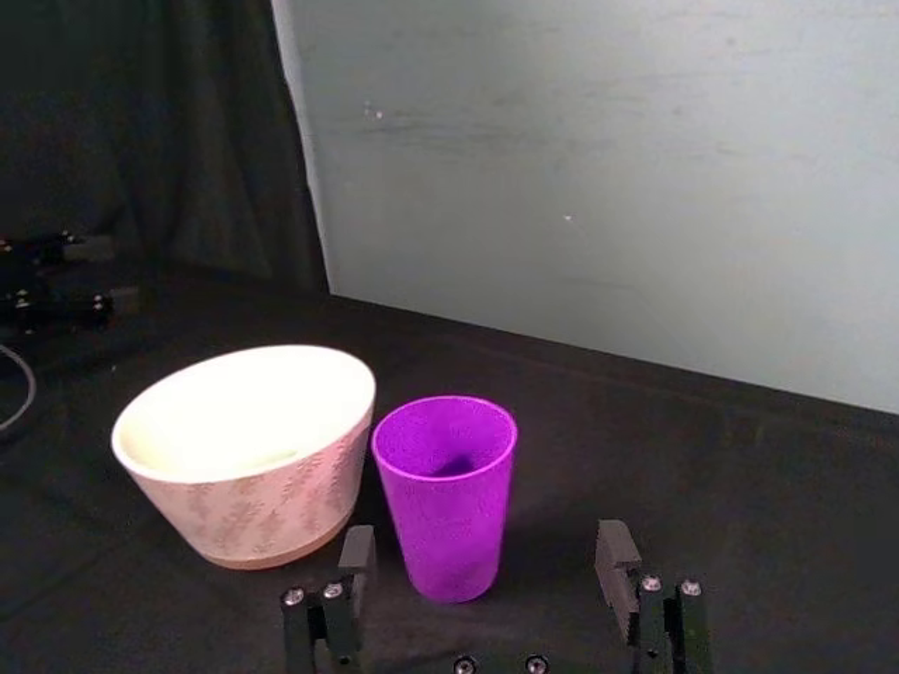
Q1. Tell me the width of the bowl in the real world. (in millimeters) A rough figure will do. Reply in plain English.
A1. The bowl measures 114 millimetres across.

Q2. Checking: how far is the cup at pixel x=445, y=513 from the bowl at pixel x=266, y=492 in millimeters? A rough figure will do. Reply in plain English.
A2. Taking depth into account, the cup and the bowl are 80 millimetres apart.

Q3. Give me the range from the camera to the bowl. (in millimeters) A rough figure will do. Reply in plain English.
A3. The depth of the bowl is 242 millimetres.

